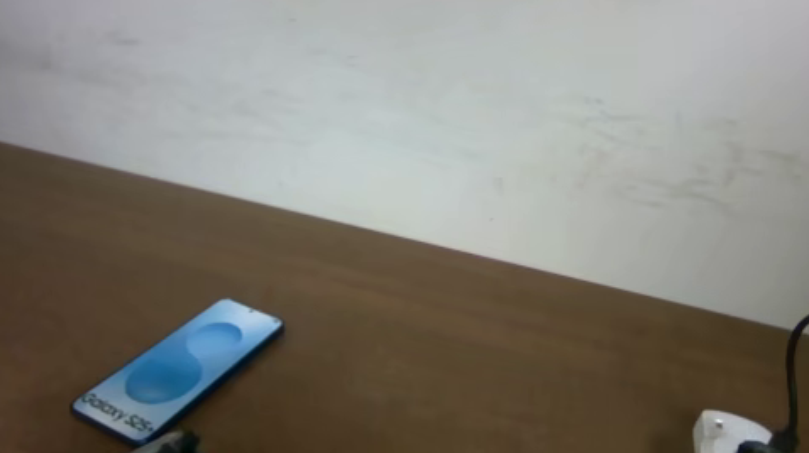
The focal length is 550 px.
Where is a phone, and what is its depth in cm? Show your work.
Position in the image: (139, 401)
Endpoints: (102, 428), (265, 314)
Size in pixels = sqrt((265 - 102)^2 + (428 - 314)^2) = 199 px
Real size ≈ 15.5 cm
Depth = focal length * real size / size in pixels = 550 * 15.5 / 199 = 42.8 cm
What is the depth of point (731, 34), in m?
0.485
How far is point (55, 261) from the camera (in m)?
0.550
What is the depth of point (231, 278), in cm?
56.4
